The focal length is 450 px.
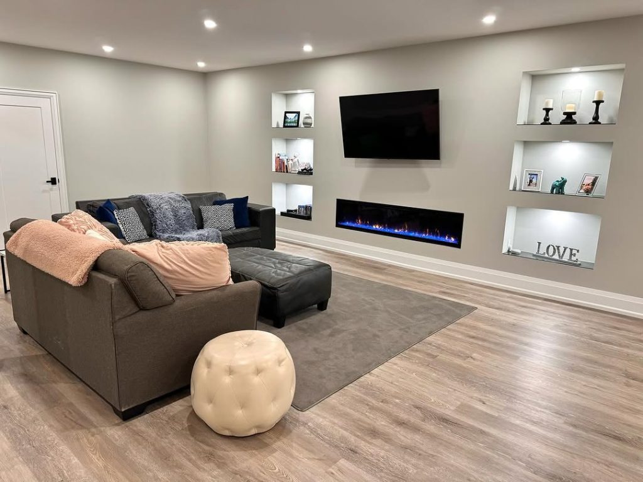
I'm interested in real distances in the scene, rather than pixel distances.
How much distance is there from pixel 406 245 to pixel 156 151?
444 centimetres

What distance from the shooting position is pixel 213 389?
224 centimetres

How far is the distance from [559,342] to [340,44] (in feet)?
13.2

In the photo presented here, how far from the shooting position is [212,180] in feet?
27.3

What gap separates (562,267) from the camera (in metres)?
4.62

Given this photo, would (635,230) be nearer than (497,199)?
Yes

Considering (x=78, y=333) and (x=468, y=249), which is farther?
(x=468, y=249)

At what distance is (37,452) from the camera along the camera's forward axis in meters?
2.19

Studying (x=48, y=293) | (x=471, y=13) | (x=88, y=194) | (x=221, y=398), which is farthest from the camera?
(x=88, y=194)

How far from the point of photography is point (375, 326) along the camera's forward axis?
12.6 ft

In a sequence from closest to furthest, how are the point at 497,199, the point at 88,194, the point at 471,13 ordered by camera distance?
the point at 471,13 → the point at 497,199 → the point at 88,194

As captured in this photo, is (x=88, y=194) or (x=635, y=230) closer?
(x=635, y=230)

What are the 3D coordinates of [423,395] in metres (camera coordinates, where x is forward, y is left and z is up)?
(2.81, -0.64, -0.97)

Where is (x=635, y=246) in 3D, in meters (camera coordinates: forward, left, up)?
(4.21, -2.95, -0.05)

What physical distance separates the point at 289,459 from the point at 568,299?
364 cm

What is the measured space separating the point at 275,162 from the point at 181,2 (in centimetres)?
344

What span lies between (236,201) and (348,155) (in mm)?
1654

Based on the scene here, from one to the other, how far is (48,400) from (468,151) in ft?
15.0

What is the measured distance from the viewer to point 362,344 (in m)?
3.48

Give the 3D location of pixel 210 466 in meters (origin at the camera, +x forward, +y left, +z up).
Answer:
(2.12, 0.52, -1.07)

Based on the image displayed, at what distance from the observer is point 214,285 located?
8.83ft

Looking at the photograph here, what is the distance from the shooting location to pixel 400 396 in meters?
2.80

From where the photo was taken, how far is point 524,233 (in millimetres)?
5109
